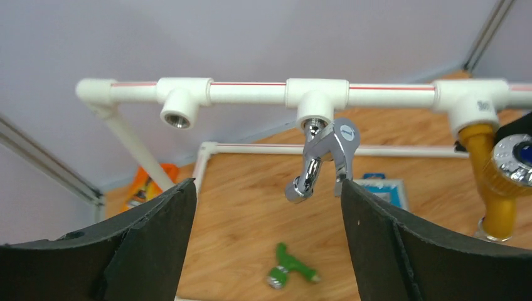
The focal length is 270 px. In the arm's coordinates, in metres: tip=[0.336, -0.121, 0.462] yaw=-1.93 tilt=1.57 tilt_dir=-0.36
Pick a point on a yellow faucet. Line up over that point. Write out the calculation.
Yellow faucet: pixel (501, 189)
Going straight down, the gripper lands: below the picture
Offset right in the picture ≈ 0.161 m
Offset up in the picture ≈ 0.020 m
Picture right, in the arm's axes = (cos(yaw), sin(yaw)) = (cos(-1.93), sin(-1.93)) = (-0.352, -0.936)
Picture up, in the arm's axes = (-sin(yaw), cos(yaw)) = (0.936, -0.352)
Move = offset right · picture right + offset up · picture up = 0.161 · (-0.352, -0.936) + 0.020 · (0.936, -0.352) = (-0.038, -0.158) m
Target = tip + move = (0.336, -0.121) + (-0.038, -0.158) = (0.298, -0.279) m
Length of the move = √((-0.038)² + (-0.158)²) = 0.163 m
Lined up to begin with (within 0.02 m)? 0.163 ≥ 0.02, so no
